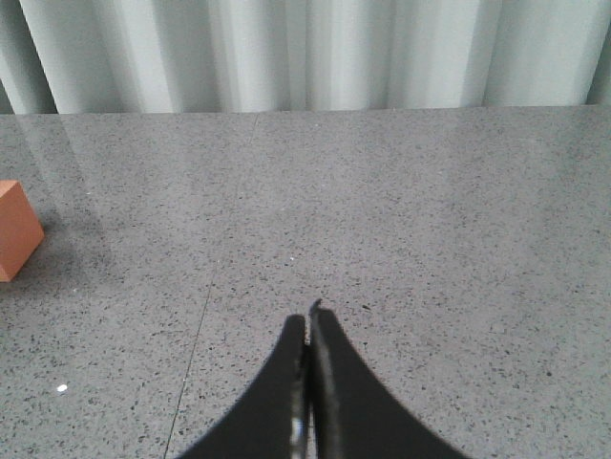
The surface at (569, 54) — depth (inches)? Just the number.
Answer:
23.9
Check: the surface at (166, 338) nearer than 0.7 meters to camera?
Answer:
Yes.
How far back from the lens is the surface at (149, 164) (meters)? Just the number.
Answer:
0.536
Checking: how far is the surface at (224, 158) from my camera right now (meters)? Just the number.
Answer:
0.546
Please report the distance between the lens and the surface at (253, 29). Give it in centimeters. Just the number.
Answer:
59.1
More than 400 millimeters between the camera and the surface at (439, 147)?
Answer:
Yes.
